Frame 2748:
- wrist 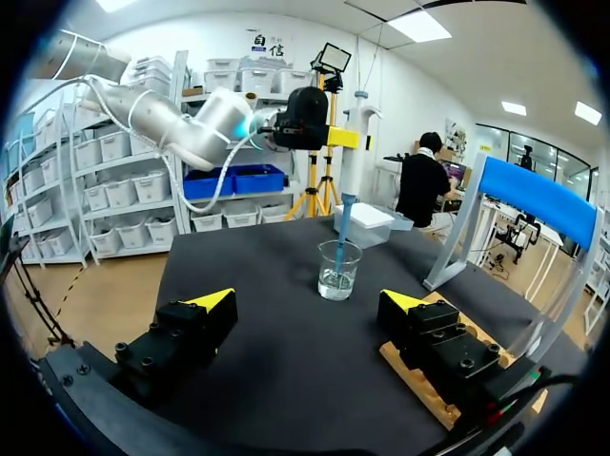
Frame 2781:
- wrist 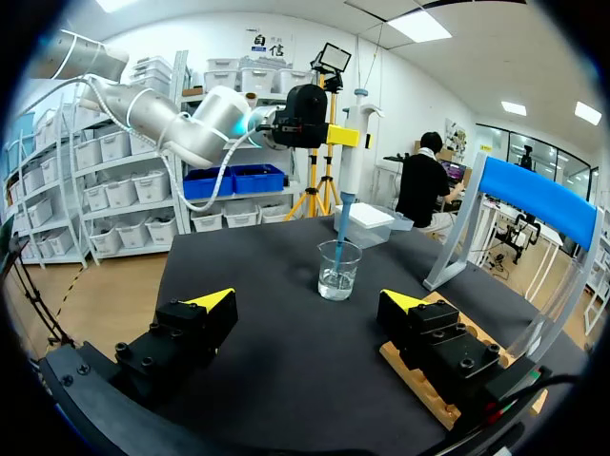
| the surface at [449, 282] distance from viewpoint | 0.34 m |
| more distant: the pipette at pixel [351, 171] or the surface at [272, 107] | The surface at [272, 107] |
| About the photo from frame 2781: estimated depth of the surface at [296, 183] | 1.86 m |
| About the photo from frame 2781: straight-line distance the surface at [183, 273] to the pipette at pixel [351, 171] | 0.35 m |
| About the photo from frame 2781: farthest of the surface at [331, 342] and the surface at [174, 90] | The surface at [174, 90] |
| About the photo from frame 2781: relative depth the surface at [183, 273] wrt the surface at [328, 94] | -1.65 m |
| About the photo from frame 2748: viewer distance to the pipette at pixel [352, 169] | 0.25 m |
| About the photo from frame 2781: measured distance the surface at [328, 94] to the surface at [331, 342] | 2.40 m |
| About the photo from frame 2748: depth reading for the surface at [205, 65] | 1.36 m |
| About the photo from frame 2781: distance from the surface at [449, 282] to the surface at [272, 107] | 0.52 m |
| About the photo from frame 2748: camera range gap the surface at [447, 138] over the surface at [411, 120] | 0.54 m |
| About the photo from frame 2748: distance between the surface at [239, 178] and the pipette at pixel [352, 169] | 1.40 m |
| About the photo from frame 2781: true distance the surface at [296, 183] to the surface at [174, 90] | 1.38 m |
